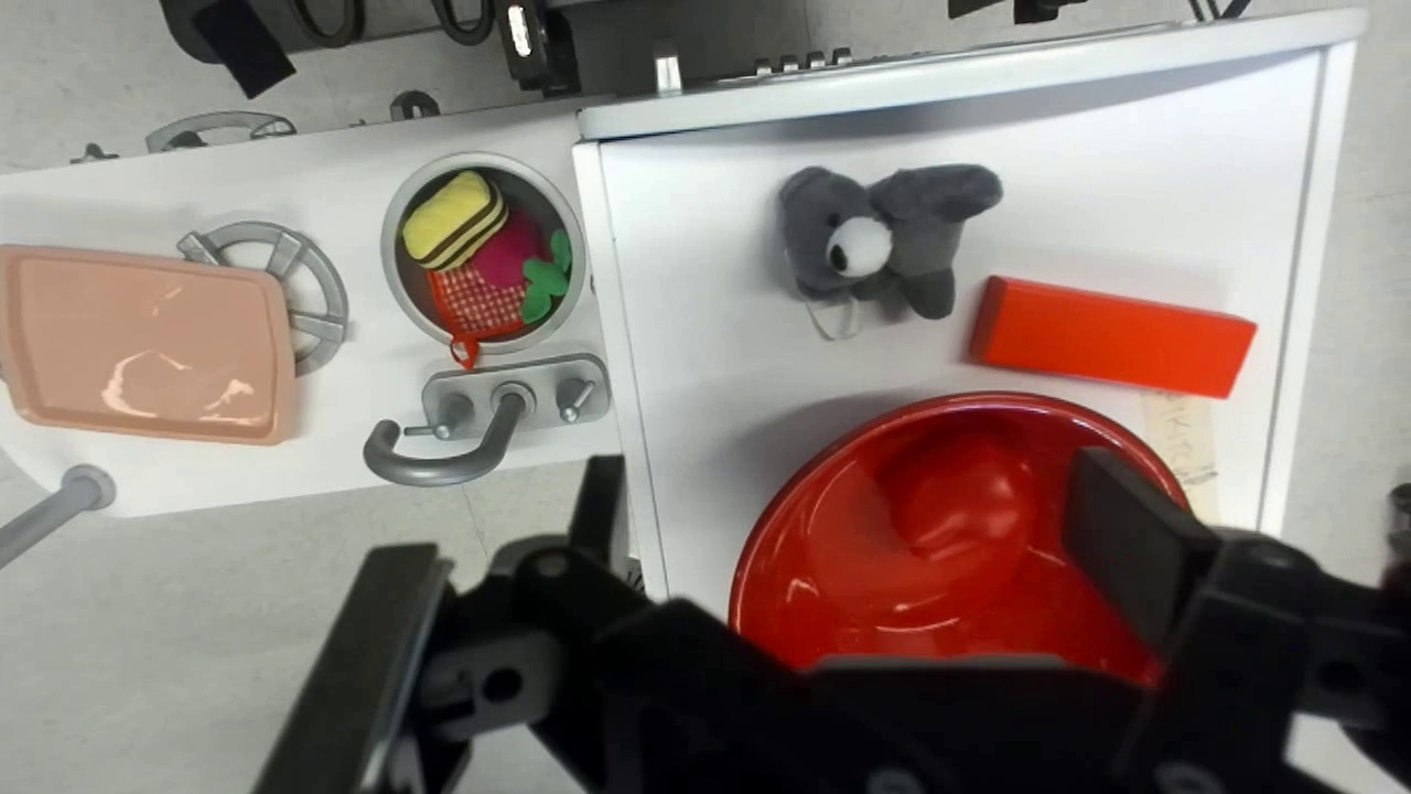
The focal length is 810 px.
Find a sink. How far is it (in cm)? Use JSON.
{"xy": [392, 248], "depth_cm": 64.0}
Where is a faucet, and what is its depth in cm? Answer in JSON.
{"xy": [497, 430], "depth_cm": 60.0}
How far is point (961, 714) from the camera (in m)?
0.088
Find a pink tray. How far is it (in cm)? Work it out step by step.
Pixel: (144, 341)
Edge pixels: (137, 435), (154, 257)
Span in the image = √((154 - 137)² + (435 - 257)²) = 179 px
Actual span ≈ 14.8 cm
Distance = focal length × actual span / span in the image = 810 × 14.8 / 179 = 67.0 cm
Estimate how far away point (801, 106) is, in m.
0.222
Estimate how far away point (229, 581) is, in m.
1.220
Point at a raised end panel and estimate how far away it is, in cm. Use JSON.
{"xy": [949, 84], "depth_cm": 21.4}
